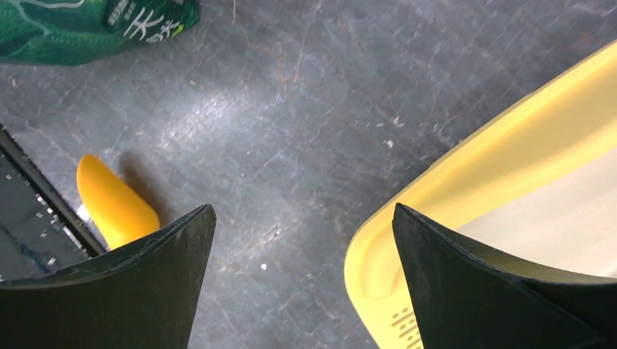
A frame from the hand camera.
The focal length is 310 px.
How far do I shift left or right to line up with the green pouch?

19.2 cm to the left, roughly.

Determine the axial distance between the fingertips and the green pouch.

Looks like 17.3 cm.

